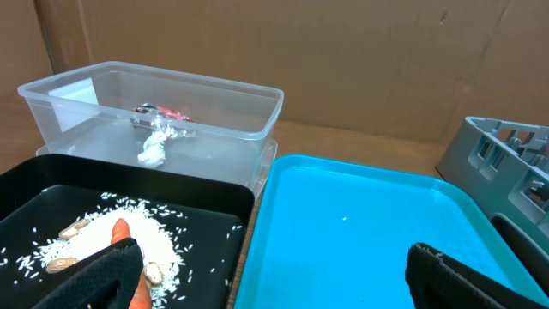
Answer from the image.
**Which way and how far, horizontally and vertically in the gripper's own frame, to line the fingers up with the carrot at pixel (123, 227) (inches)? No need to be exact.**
left 6 inches, down 4 inches

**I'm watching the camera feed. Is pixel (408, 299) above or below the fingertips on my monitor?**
below

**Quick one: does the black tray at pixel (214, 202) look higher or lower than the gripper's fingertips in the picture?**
higher

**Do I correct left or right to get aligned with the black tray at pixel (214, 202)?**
left

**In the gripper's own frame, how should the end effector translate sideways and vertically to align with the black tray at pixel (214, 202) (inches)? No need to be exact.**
left 3 inches, down 5 inches

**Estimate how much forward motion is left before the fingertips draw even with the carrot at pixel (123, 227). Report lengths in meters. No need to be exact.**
0.14 meters

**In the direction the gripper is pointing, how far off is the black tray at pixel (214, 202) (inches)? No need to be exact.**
8 inches

